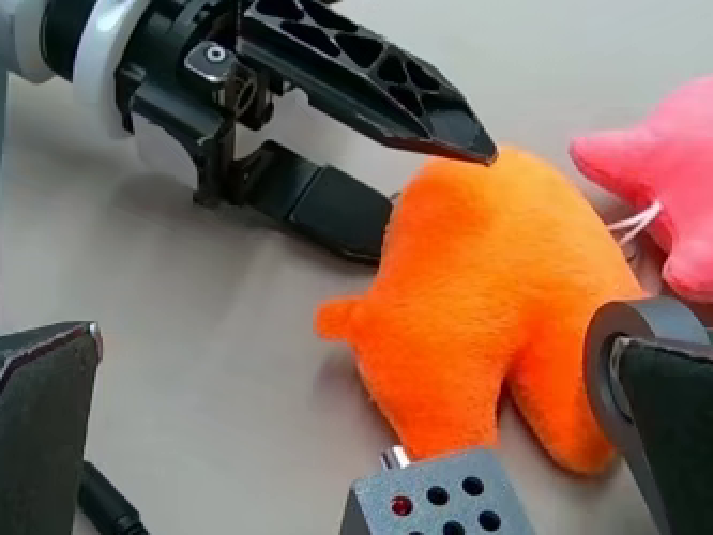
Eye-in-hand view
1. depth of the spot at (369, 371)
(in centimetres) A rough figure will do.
about 25cm
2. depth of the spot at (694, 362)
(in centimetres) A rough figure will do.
about 9cm
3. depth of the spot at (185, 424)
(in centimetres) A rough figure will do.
about 25cm
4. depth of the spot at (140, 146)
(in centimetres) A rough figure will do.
about 27cm
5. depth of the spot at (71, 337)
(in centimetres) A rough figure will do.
about 9cm
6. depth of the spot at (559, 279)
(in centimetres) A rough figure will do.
about 25cm
